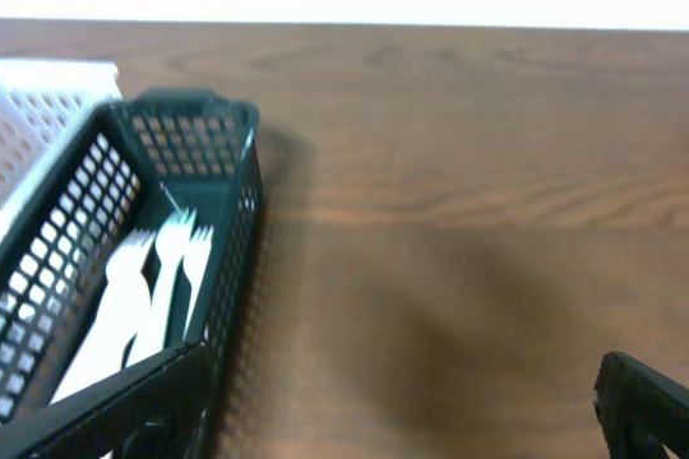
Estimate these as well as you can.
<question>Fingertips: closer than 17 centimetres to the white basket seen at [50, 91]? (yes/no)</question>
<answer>no</answer>
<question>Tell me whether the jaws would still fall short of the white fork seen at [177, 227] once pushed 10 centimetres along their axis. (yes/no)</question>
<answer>yes</answer>
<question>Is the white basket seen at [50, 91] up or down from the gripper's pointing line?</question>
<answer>up</answer>
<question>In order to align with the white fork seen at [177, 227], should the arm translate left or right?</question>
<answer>left</answer>
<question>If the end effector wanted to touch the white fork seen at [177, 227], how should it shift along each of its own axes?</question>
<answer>left: 18.2 centimetres / down: 6.8 centimetres / forward: 23.2 centimetres</answer>
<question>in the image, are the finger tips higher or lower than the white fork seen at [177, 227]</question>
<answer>lower</answer>
